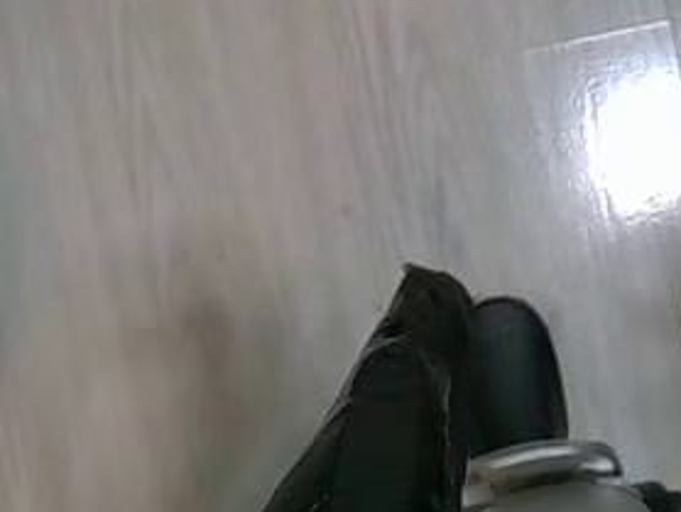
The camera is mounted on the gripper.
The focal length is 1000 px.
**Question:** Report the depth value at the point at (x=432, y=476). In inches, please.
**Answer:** 2.9 inches

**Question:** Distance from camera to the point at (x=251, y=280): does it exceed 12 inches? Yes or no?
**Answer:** yes

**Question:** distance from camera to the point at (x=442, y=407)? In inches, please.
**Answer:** 3.3 inches

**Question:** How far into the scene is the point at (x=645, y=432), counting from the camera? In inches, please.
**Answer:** 25.2 inches

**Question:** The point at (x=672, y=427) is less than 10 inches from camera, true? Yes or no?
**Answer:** no

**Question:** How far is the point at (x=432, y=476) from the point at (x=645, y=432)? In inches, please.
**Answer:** 23.9 inches

